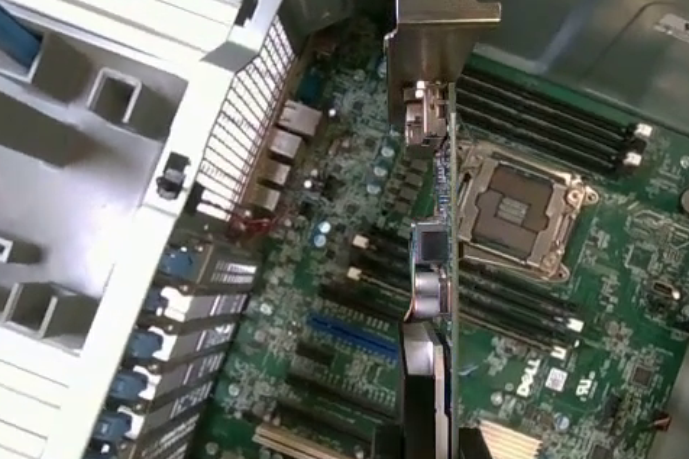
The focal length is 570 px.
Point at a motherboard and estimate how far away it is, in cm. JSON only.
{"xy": [594, 212], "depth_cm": 38.1}
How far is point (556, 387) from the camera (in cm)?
37.9
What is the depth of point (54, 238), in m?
0.399
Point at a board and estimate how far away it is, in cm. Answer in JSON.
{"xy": [586, 407], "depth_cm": 37.9}
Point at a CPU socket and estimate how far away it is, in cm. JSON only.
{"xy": [520, 204], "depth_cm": 38.0}
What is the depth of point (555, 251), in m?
0.378
